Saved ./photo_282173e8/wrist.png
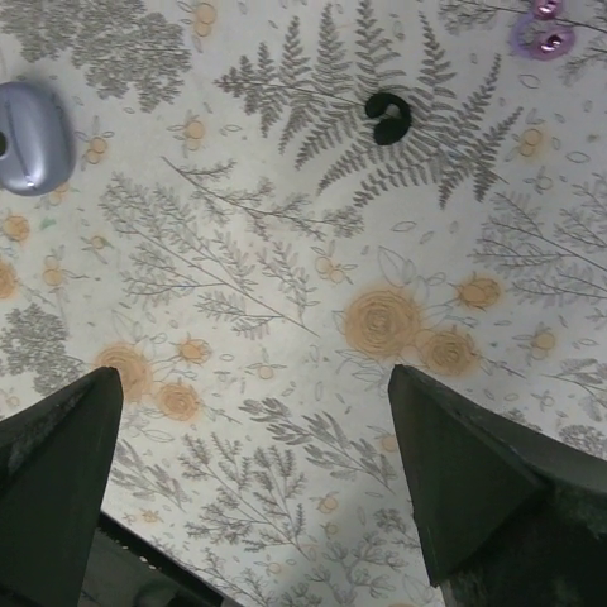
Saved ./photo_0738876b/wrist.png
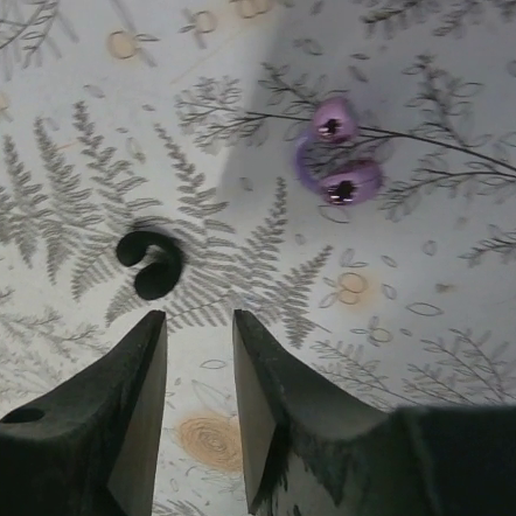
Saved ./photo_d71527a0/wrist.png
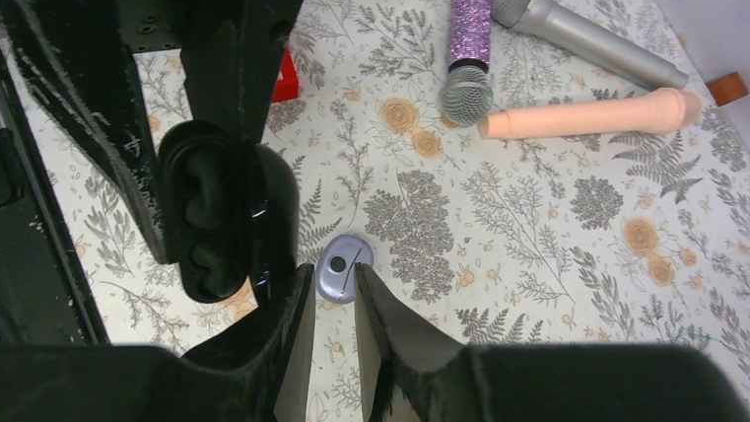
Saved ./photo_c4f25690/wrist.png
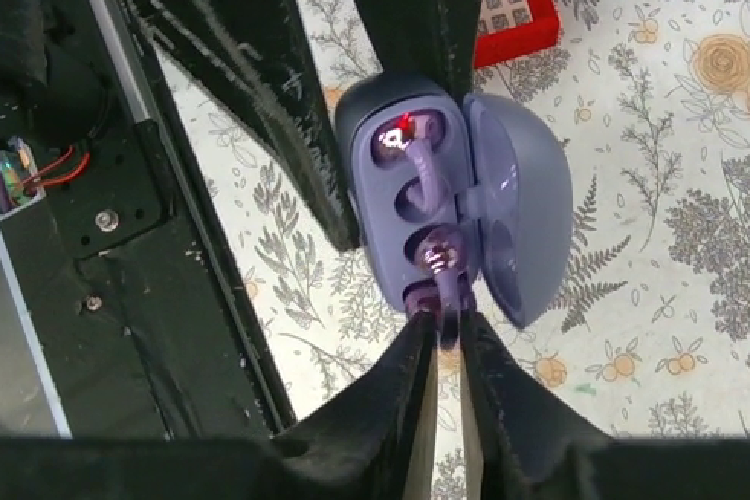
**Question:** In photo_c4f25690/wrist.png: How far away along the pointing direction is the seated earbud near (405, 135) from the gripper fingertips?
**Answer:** The remaining forward travel before the fingers are even with the seated earbud near (405, 135) is 0.024 meters.

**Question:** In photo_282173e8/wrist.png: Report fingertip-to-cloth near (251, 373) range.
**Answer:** Measured at the fingertips, my distance to the cloth near (251, 373) is 0.196 meters.

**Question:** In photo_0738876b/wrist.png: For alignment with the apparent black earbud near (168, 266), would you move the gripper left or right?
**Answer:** The apparent black earbud near (168, 266) is positioned to the gripper's left.

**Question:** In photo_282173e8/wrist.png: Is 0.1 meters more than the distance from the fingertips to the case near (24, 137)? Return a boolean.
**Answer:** false

